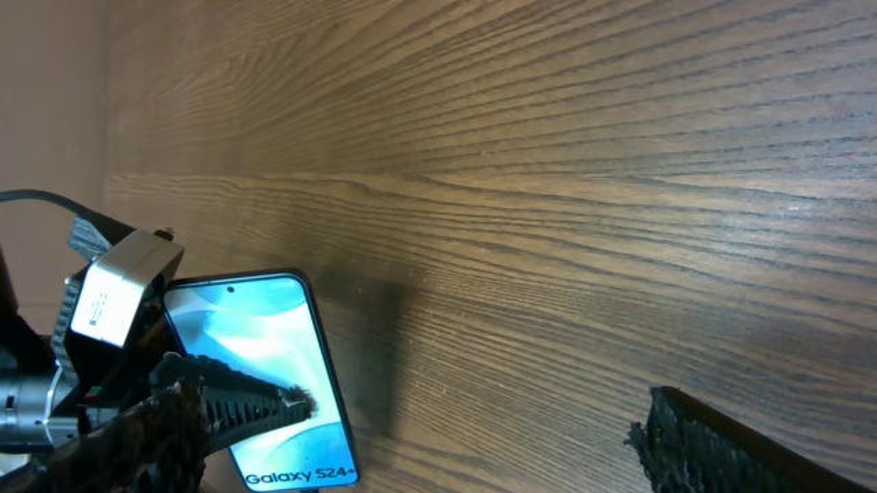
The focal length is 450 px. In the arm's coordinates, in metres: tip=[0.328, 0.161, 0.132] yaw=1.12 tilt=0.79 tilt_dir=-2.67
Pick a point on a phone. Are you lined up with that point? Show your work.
Phone: pixel (241, 315)
Spot straight below the gripper: (628, 323)
Gap right in the image ≈ -0.159 m
Gap up in the image ≈ 0.000 m
Image right, in the arm's axes = (cos(yaw), sin(yaw)) = (cos(1.12), sin(1.12)) = (0.436, 0.900)
Image up, in the arm's axes = (-sin(yaw), cos(yaw)) = (-0.900, 0.436)
Move = gap right · image right + gap up · image up = -0.159 · (0.436, 0.900) + 0.000 · (-0.900, 0.436) = (-0.069, -0.143) m
Goal = tip + move = (0.328, 0.161) + (-0.069, -0.143) = (0.259, 0.018) m
Length of the move = √((-0.069)² + (-0.143)²) = 0.159 m
Lined up (within 0.02 m)? 0.159 ≥ 0.02, so no
